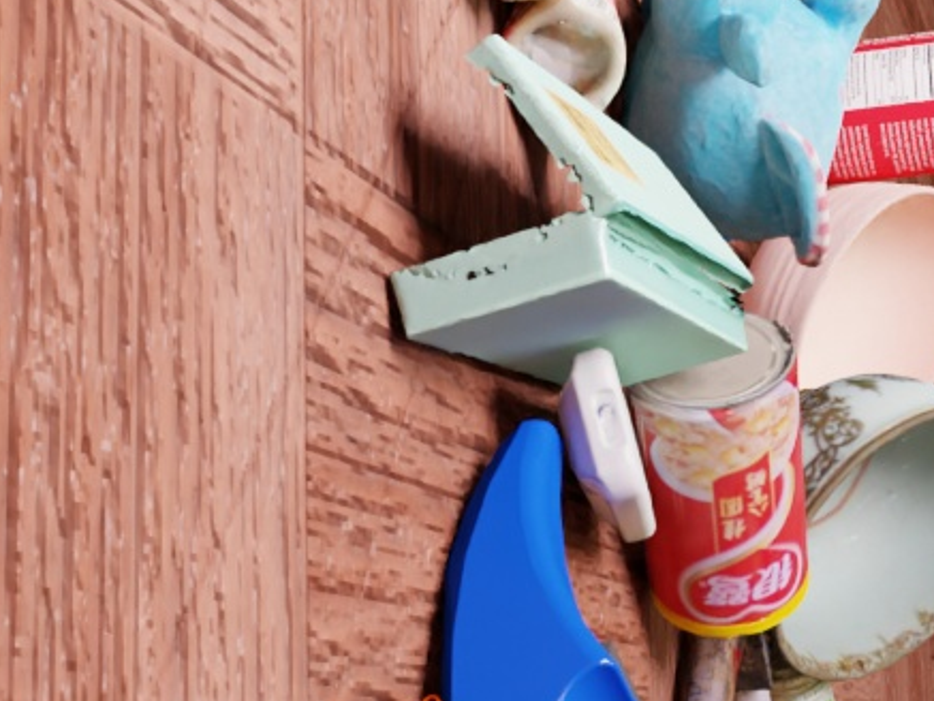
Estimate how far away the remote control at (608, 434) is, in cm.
67.6
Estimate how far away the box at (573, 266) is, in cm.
64.1
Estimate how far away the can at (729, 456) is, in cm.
77.4
